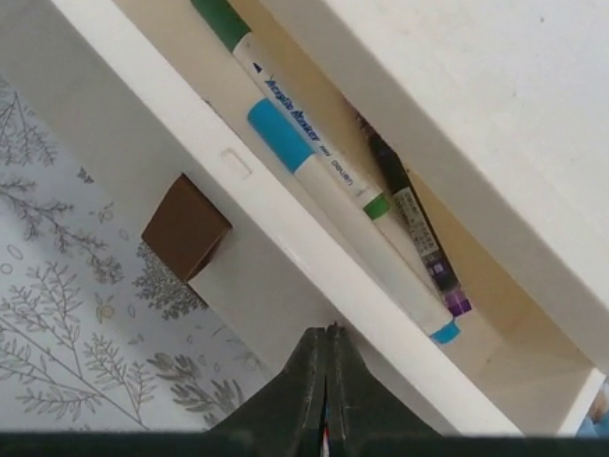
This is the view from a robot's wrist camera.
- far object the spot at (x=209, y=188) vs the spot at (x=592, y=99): The spot at (x=592, y=99).
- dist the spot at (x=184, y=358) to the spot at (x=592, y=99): 27 cm.
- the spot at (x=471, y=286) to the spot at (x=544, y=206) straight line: 9 cm.
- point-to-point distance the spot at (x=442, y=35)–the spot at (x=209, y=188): 9 cm.
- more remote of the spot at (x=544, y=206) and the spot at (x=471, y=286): The spot at (x=471, y=286).
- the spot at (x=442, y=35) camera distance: 17 cm.
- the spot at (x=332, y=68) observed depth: 16 cm.
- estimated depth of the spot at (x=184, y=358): 34 cm.
